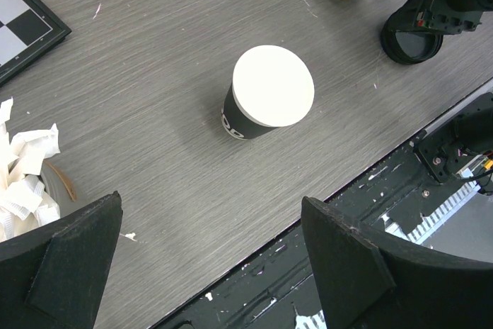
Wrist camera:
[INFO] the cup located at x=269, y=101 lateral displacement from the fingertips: right 56 mm
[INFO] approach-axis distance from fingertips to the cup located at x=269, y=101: 163 mm
